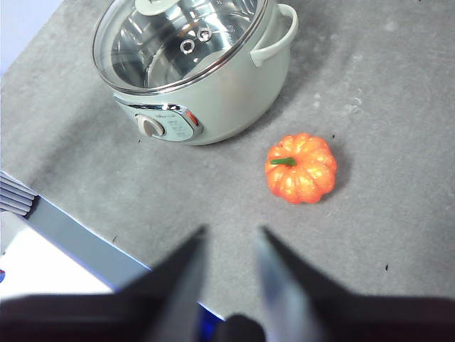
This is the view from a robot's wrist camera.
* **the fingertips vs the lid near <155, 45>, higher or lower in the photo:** Lower.
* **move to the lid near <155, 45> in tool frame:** Left by 120 millimeters; up by 71 millimeters; forward by 422 millimeters.
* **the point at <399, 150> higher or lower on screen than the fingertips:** Higher.
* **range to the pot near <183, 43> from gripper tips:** 445 millimeters.
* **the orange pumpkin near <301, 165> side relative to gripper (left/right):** Right.
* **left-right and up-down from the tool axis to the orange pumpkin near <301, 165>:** Right by 75 millimeters; down by 51 millimeters.
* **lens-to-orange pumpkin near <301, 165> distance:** 352 millimeters.
